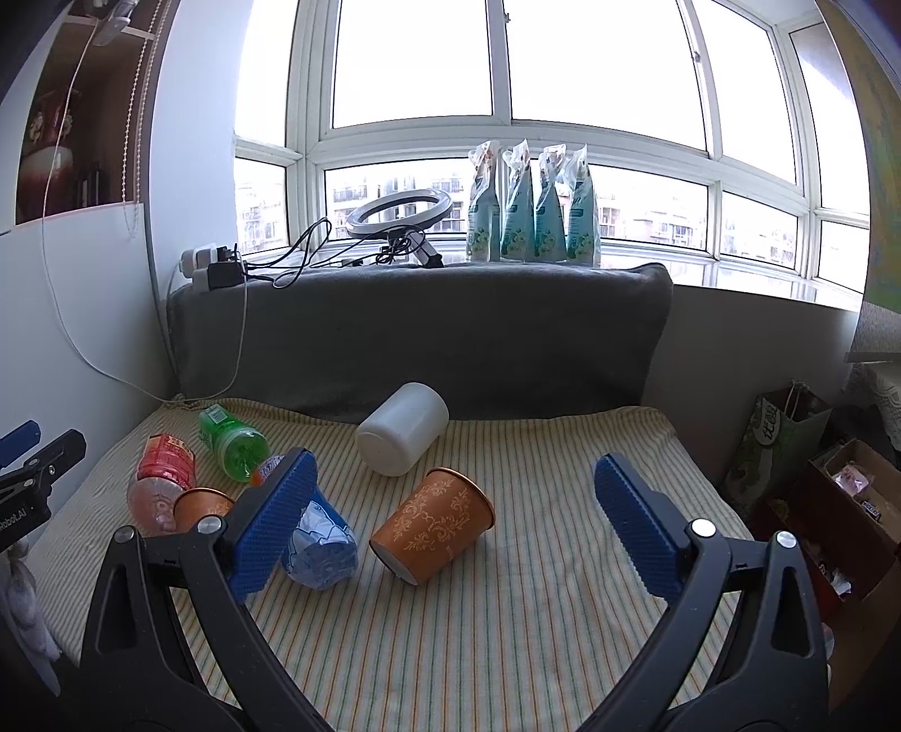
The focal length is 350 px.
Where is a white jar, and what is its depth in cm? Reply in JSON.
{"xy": [395, 436], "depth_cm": 33.2}
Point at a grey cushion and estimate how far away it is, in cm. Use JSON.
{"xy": [508, 342], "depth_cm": 45.9}
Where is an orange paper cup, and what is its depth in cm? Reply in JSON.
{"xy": [445, 514], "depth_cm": 23.6}
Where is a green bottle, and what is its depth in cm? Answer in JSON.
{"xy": [239, 446], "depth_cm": 31.7}
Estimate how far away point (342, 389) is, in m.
0.483
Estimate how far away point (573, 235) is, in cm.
58.4
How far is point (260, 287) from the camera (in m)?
0.450
